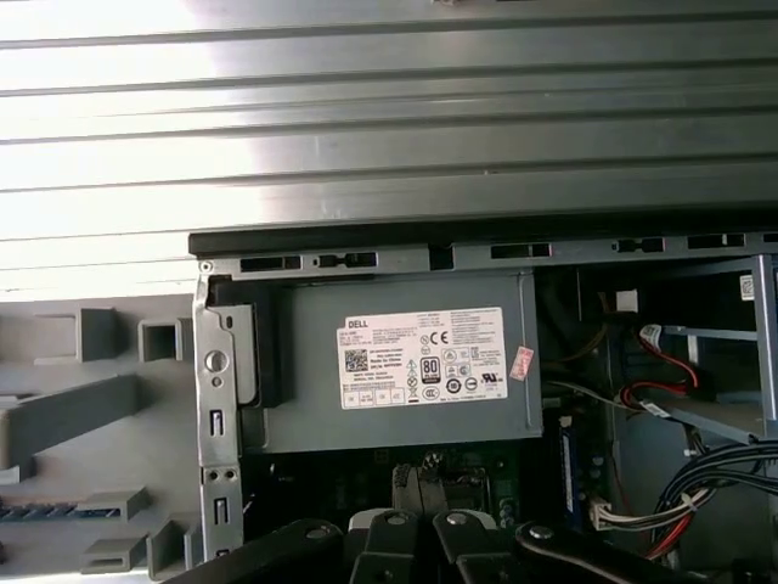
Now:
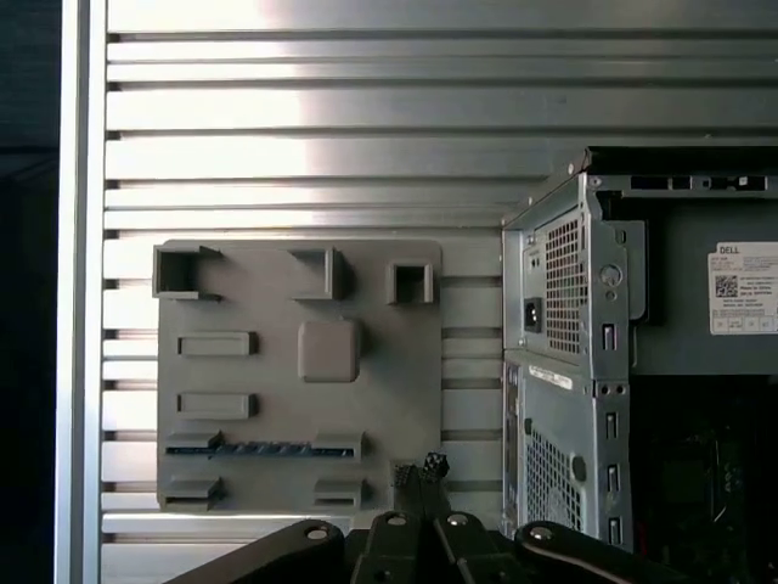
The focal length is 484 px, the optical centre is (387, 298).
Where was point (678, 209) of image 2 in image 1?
[302, 286]
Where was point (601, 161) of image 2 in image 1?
[206, 246]
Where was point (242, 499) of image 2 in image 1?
[20, 563]
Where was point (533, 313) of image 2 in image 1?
hidden
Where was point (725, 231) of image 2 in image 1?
[354, 305]
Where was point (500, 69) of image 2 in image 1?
[269, 117]
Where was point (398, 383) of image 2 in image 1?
[175, 437]
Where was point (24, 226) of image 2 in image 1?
out of view
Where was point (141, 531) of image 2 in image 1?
out of view
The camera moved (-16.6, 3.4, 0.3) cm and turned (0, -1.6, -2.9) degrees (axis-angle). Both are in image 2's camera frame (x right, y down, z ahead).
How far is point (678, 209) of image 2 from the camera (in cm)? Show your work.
Same point in image 1: (302, 286)
Lens distortion: small
Without the rotation = (302, 286) rotated by (0, 1.6, 2.9) degrees = (317, 282)
Parallax in x = 317 - 678 = -361 px
Pixels from centre = 317 - 387 = -70 px
Depth = (focal length * move right - pixels from centre * move ahead) / parallax = (484 * (-16.6) - (-70) * 0.3) / (-361) = (-8034.4 - (-21)) / (-361) = -8013.4 / (-361) = 22.2 cm
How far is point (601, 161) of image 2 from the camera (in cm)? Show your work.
Same point in image 1: (206, 246)
Lens distortion: small
Without the rotation = (206, 246) rotated by (0, 1.6, 2.9) degrees = (224, 238)
Parallax in x = 224 - 601 = -377 px
Pixels from centre = 224 - 387 = -163 px
Depth = (focal length * move right - pixels from centre * move ahead) / parallax = (484 * (-16.6) - (-163) * 0.3) / (-377) = (-8034.4 - (-48.9)) / (-377) = -7985.5 / (-377) = 21.2 cm
